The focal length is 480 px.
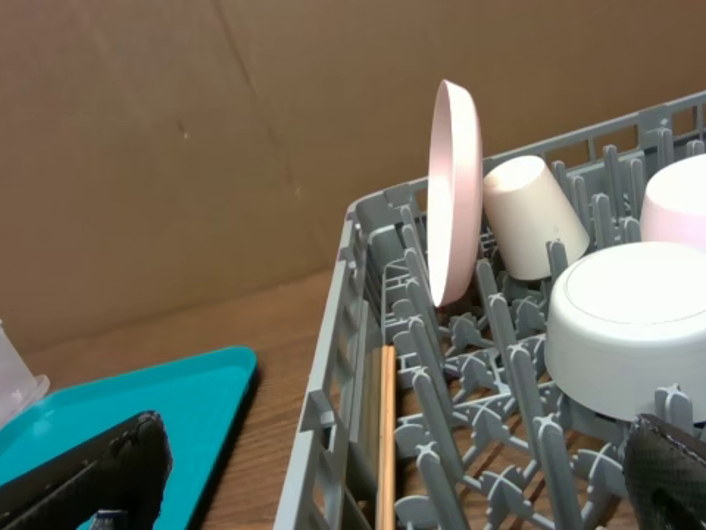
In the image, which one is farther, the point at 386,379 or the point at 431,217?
the point at 431,217

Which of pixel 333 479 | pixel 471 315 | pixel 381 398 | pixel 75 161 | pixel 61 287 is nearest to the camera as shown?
pixel 333 479

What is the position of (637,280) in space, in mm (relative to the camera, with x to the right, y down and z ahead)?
(154, 8, 244)

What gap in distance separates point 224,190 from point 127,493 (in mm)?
570

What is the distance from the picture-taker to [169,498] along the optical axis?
1.216 feet

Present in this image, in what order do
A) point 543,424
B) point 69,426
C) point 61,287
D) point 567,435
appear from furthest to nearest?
1. point 61,287
2. point 69,426
3. point 567,435
4. point 543,424

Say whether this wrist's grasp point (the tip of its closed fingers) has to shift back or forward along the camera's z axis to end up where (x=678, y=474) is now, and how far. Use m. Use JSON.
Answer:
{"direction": "back", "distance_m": 0.022}

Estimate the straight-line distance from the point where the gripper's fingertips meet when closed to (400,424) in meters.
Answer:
0.243

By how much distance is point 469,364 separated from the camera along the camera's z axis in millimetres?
333

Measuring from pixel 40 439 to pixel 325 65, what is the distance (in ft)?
1.643

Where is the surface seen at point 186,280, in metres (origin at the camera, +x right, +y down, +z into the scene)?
(-0.232, 0.022, 0.693)

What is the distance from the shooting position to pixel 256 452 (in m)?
0.383

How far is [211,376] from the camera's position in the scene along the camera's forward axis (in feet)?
1.664

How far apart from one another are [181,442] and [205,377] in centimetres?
9.1

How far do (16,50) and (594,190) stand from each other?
0.669m

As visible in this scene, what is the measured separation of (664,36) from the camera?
495mm

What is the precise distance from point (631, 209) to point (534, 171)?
173mm

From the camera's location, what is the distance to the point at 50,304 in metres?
0.738

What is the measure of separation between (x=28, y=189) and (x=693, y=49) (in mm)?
829

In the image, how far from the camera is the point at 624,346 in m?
0.217

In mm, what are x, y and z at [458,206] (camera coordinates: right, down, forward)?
(69, -38, 305)

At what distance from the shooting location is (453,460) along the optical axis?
27.2cm

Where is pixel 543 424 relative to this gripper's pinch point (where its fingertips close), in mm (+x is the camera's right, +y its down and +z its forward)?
(70, 31, 93)

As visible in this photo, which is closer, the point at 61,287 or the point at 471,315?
the point at 471,315

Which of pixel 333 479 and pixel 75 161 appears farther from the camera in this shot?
pixel 75 161

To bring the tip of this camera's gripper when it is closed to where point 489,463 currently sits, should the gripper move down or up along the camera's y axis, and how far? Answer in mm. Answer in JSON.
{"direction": "down", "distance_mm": 86}

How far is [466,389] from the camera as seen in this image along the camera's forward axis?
0.334 meters
